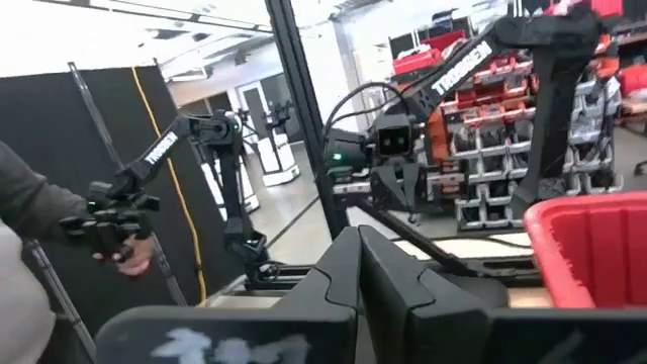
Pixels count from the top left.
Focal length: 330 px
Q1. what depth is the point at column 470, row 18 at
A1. 1.92 meters

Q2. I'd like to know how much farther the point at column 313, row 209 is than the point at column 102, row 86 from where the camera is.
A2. 1.77 meters

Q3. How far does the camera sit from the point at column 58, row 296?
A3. 1.80 meters

